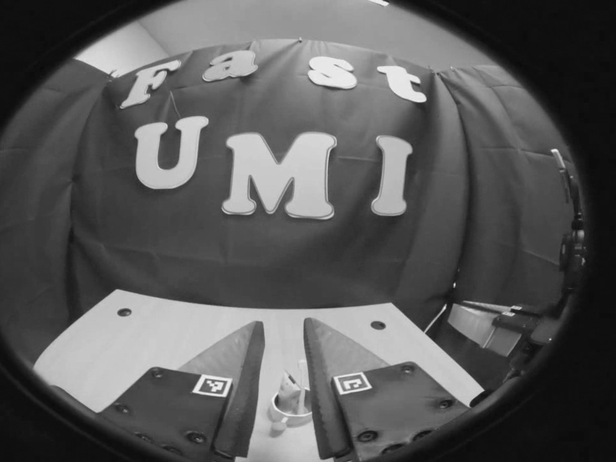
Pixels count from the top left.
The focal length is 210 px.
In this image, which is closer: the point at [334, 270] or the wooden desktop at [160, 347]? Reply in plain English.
Closer: the wooden desktop at [160, 347]
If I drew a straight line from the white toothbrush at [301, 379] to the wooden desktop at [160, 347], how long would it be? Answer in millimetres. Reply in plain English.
~345 millimeters
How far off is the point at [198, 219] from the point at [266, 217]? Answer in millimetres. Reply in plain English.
approx 212 millimeters
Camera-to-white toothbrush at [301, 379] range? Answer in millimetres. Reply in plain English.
I'd say 320 millimeters.
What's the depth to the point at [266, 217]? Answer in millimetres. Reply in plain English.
I'd estimate 593 millimeters.
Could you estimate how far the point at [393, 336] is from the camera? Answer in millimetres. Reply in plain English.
507 millimeters.
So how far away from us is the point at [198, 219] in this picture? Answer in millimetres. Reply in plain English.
Estimated at 554 millimeters.
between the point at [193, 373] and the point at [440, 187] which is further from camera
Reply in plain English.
The point at [440, 187] is further away.
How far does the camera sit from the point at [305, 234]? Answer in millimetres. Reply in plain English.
It's about 626 millimeters away.
